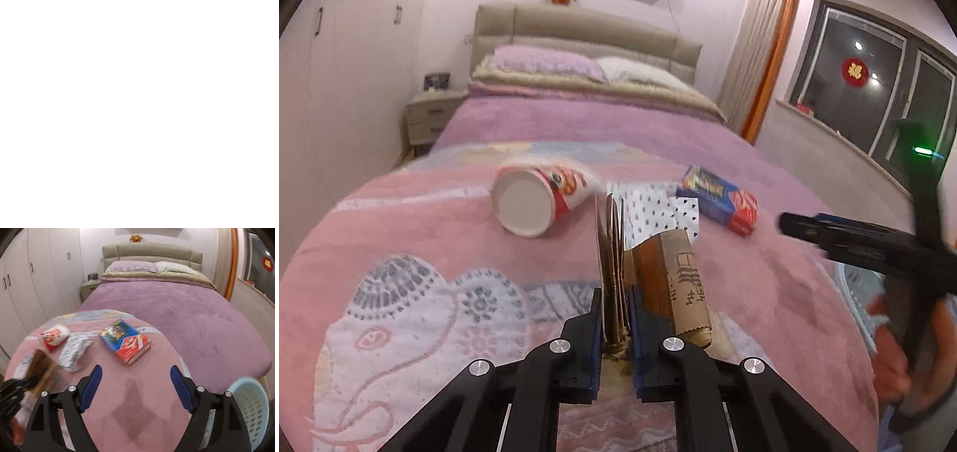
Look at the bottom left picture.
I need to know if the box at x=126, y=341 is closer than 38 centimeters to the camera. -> yes
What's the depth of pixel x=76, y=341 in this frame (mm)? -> 209 millimeters
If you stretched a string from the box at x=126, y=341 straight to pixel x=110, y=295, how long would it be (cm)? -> 86.1 centimeters
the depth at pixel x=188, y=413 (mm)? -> 118 millimeters
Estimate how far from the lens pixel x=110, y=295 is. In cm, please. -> 90.9 centimeters
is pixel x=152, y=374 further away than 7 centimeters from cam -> yes
